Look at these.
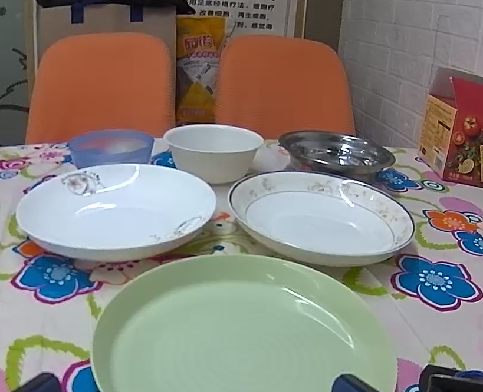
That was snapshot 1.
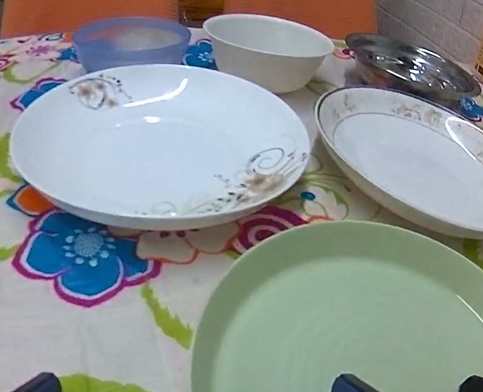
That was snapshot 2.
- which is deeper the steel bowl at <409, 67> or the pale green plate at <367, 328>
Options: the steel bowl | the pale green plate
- the steel bowl
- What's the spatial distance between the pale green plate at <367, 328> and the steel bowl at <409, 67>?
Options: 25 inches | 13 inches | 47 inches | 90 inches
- 13 inches
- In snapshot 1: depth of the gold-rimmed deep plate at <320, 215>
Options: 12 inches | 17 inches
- 17 inches
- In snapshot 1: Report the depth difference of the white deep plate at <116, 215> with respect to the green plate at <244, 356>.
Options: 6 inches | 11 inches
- 6 inches
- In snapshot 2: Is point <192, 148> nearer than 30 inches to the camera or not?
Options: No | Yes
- Yes
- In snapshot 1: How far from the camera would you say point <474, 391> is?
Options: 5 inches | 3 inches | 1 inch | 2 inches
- 5 inches
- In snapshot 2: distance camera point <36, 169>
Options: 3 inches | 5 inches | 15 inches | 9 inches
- 9 inches
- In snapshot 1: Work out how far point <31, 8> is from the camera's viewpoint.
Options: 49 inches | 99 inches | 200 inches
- 49 inches
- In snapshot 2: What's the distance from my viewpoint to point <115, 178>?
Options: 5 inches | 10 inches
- 10 inches
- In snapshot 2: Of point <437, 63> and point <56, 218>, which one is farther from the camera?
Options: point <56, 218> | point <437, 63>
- point <437, 63>
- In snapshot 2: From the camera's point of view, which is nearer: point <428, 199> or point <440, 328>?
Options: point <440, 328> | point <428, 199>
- point <440, 328>
